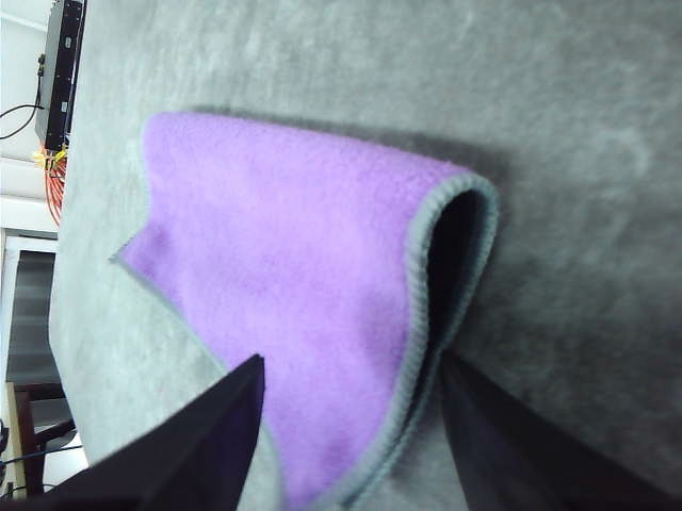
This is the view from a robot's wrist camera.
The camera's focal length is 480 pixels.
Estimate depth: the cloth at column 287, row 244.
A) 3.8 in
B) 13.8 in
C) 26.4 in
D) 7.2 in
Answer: D
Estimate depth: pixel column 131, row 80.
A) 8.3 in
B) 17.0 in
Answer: B
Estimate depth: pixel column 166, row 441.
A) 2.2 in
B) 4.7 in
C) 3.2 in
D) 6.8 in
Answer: C
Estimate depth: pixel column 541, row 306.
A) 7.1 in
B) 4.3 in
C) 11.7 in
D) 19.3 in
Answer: B
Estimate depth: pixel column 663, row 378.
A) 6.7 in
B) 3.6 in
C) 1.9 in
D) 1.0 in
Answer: B
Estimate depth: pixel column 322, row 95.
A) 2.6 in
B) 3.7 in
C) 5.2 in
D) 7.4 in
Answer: D
